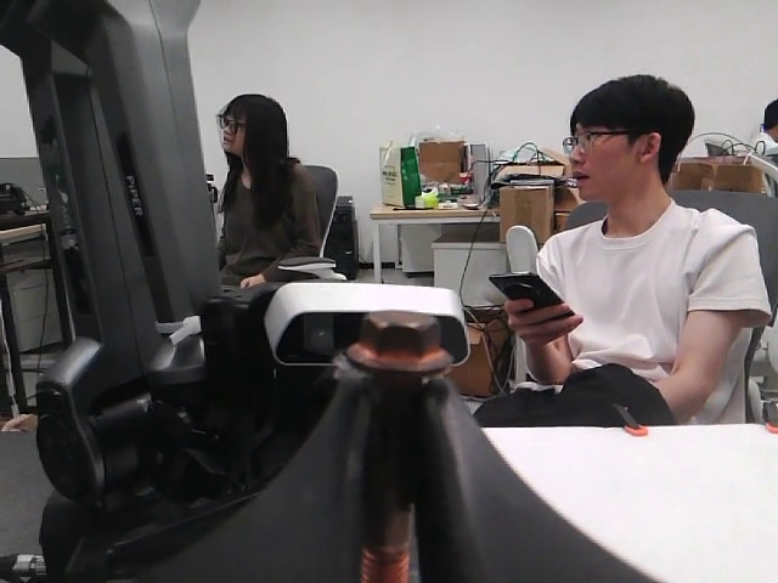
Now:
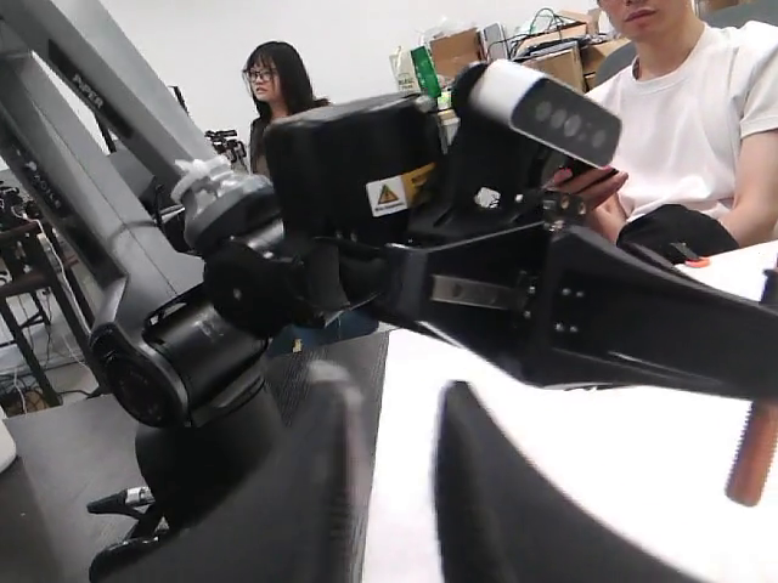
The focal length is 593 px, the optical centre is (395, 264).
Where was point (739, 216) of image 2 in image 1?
[676, 383]
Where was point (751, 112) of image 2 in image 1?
[700, 290]
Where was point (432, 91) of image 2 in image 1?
[412, 189]
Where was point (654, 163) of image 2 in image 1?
[607, 314]
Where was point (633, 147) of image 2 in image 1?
[592, 295]
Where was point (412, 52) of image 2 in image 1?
[402, 150]
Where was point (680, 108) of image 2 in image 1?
[637, 270]
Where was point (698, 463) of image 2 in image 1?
out of view
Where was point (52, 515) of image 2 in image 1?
out of view
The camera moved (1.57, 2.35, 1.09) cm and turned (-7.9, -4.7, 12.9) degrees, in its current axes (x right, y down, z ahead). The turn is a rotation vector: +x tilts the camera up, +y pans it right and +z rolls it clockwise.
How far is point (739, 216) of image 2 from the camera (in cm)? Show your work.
In image 1: (676, 383)
Lens distortion: small
Corrected for the turn = (676, 383) rotated by (7.9, 4.7, -12.9) degrees = (746, 231)
Shift in y = 231 − 216 = 15 px
Pixels from centre = 231 − 264 = -33 px
Depth = (focal length × move down − pixels from centre × move ahead) / shift = (593 × 2.35 − (-33) × 1.09) / 15 = (1393.55 − (-35.97)) / 15 = 1429.52 / 15 = 95.3 cm
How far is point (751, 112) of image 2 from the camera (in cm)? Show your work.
In image 1: (700, 290)
Lens distortion: small
Corrected for the turn = (700, 290) rotated by (7.9, 4.7, -12.9) degrees = (757, 129)
Shift in y = 129 − 112 = 17 px
Pixels from centre = 129 − 264 = -135 px
Depth = (focal length × move down − pixels from centre × move ahead) / shift = (593 × 2.35 − (-135) × 1.09) / 17 = (1393.55 − (-147.15)) / 17 = 1540.7 / 17 = 90.6 cm
